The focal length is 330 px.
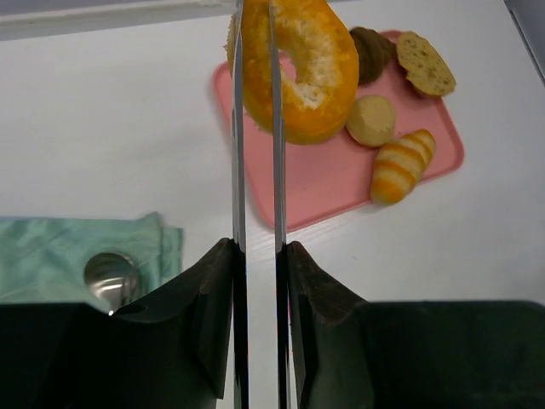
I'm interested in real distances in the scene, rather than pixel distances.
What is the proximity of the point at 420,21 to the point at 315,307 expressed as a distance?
56.2cm

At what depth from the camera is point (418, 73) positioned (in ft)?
1.41

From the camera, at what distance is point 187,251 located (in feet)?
1.16

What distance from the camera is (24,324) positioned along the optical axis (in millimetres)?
33

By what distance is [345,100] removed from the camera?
0.609 ft

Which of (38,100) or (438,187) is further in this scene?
(438,187)

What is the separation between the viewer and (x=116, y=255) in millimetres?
314

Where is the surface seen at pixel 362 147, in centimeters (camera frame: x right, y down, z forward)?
(11.1, -7.8, 42.4)

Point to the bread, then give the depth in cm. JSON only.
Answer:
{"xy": [328, 94], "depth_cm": 18.0}

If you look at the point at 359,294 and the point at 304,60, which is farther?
the point at 359,294

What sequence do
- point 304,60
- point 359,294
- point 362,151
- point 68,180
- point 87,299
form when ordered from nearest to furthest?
1. point 304,60
2. point 87,299
3. point 68,180
4. point 359,294
5. point 362,151

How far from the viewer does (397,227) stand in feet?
1.37

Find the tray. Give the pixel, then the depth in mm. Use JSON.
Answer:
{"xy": [341, 183], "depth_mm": 408}

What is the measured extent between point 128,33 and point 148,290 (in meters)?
0.29

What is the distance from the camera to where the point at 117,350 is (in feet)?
0.14

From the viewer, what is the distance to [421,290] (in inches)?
16.06

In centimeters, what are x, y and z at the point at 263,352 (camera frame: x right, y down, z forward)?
(-1.2, 15.1, 35.0)

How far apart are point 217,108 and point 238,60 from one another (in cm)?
24.9

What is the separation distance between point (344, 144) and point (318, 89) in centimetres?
25.0
